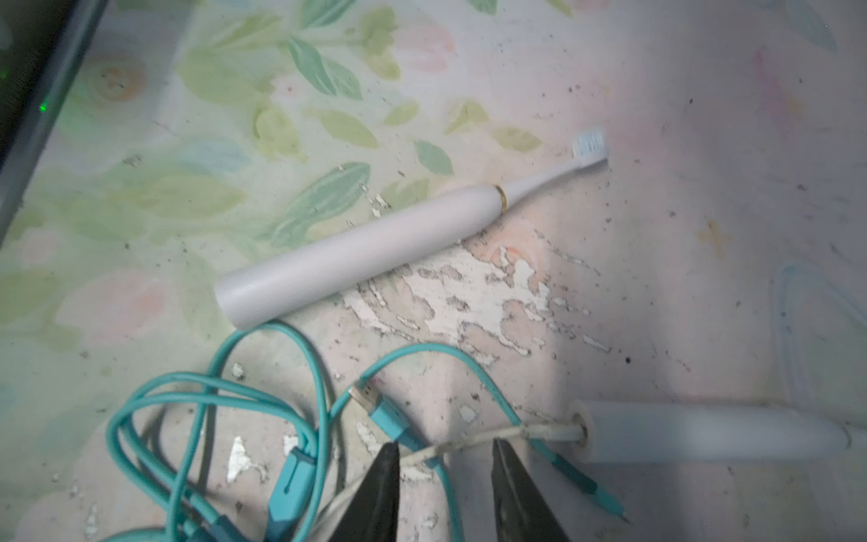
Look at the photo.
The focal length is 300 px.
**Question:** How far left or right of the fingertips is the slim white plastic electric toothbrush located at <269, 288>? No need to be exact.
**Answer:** left: 8 cm

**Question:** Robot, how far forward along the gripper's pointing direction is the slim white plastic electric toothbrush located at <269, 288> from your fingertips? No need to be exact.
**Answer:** roughly 6 cm

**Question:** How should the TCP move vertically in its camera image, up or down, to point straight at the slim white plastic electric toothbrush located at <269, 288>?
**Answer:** up

